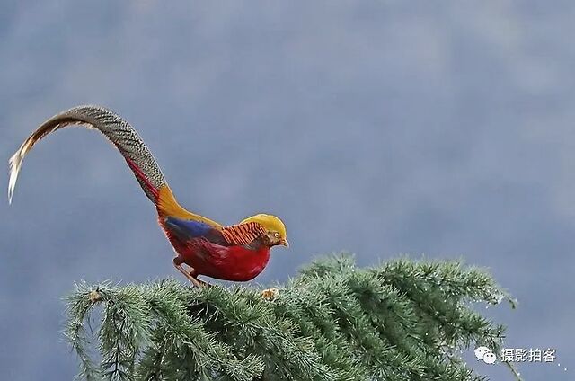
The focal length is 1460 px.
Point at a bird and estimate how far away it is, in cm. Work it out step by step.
Location: (172, 218)
Edges: (48, 119), (264, 267)
Size in pixels = √((264 - 48)² + (267 - 119)²) = 262 px
Physical size ≈ 67.0 cm
Distance = focal length · physical size / size in pixels = 1460 · 67.0 / 262 = 373.4 cm
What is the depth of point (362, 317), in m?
3.865
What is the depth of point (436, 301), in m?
4.048
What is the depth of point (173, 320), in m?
3.413
